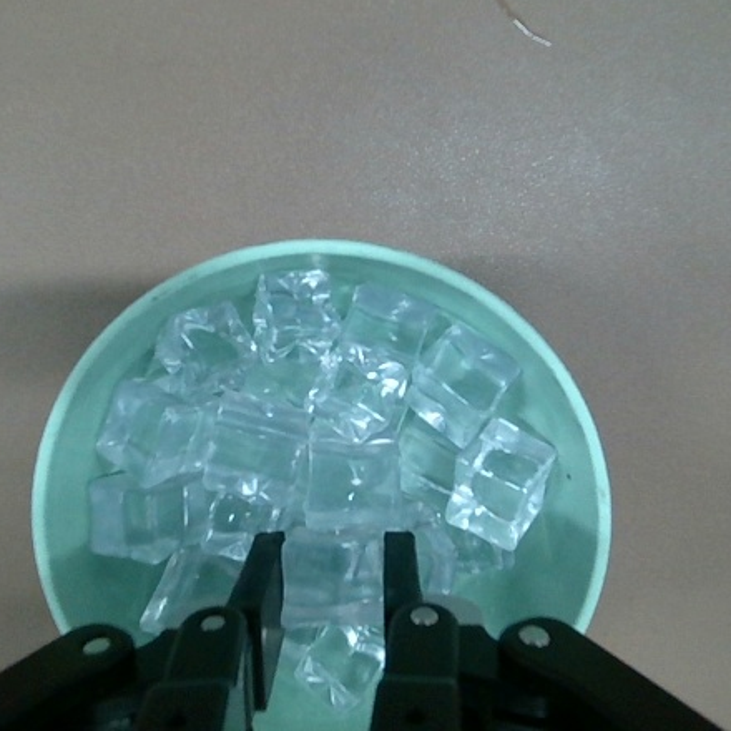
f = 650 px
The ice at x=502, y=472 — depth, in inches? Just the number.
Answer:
6.6
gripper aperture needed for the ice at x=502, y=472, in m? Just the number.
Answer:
0.024
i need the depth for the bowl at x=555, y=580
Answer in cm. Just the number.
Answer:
16.0
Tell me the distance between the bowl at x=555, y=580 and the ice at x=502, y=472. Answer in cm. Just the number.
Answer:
2.9
